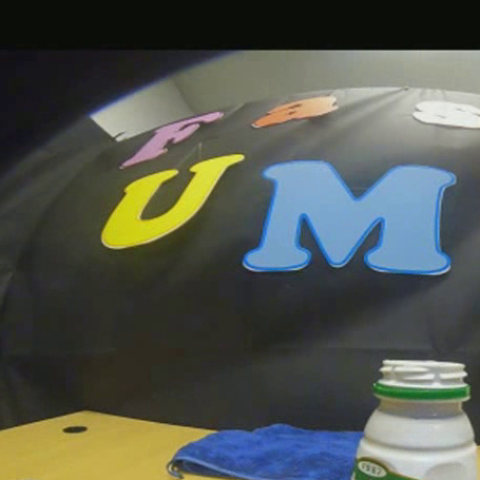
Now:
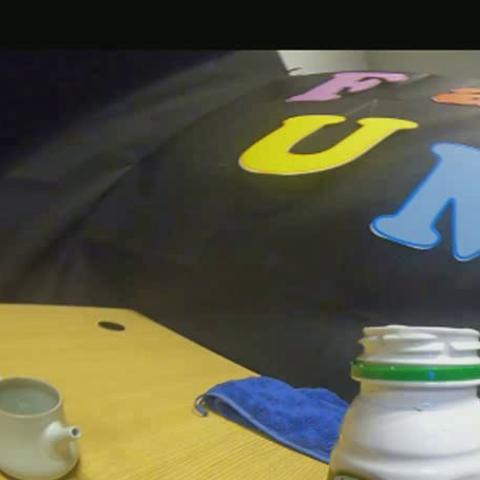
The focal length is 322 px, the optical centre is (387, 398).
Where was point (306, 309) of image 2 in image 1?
[229, 359]
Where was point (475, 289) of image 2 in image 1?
[365, 288]
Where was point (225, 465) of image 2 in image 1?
out of view
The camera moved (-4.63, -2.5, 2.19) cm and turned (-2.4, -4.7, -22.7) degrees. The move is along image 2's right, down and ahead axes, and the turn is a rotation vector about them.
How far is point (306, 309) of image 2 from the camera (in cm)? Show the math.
Same point in image 1: (229, 359)
Lens distortion: too large to triangulate
Depth by eye ≈ 51.6 cm
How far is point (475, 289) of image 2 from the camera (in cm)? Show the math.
Same point in image 1: (365, 288)
Lens distortion: too large to triangulate
Depth by eye ≈ 47.5 cm
